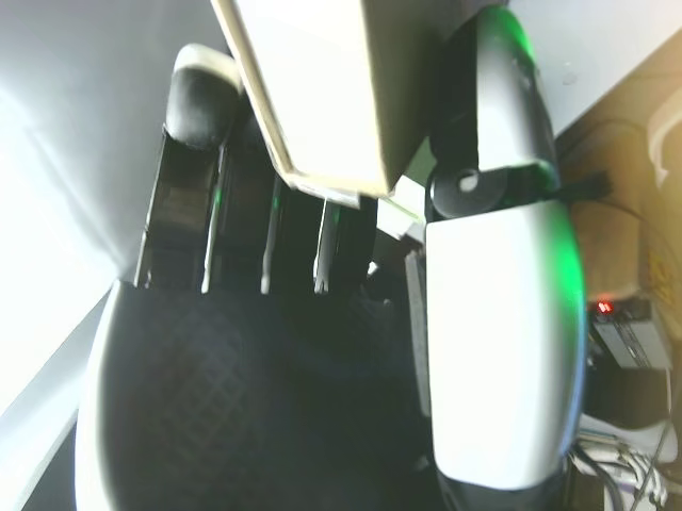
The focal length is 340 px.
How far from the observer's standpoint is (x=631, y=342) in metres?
0.608

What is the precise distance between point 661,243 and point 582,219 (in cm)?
15.1

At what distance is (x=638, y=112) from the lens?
71.1 centimetres

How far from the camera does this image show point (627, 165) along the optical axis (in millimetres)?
707

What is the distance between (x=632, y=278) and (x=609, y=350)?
167 mm

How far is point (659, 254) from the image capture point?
0.616 metres

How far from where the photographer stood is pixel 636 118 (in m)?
0.721

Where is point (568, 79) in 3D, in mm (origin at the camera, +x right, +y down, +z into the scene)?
(237, -206, 339)

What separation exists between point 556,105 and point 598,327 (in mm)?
457

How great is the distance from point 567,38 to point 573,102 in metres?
0.070

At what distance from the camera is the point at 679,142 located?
616mm

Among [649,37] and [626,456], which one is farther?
[626,456]

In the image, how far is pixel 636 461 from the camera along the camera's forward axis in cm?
79.4

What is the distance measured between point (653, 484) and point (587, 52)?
1016 mm

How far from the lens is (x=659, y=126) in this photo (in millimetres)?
663

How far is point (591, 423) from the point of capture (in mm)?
790

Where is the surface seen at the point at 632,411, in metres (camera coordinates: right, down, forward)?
(0.641, 0.303, 0.708)

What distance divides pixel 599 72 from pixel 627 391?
2.297 feet

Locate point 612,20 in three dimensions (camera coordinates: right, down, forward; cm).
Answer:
(24.5, -23.2, 28.5)
